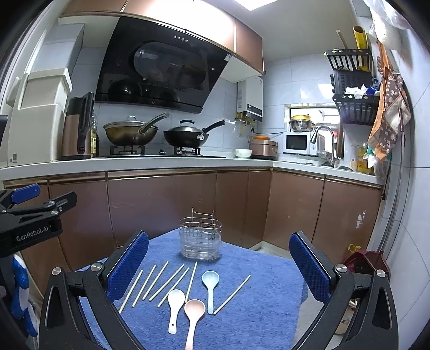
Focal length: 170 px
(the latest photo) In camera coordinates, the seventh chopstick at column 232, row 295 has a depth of 14.7 inches.
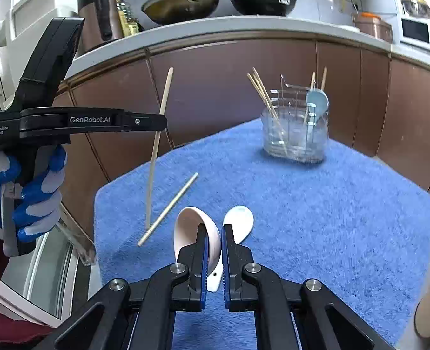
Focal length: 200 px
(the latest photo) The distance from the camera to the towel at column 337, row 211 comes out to 10.8 inches.
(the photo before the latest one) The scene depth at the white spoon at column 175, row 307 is 12.2 inches.
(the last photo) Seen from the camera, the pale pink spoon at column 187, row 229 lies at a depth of 5.7 inches.
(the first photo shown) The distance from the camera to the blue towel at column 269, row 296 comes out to 14.4 inches.
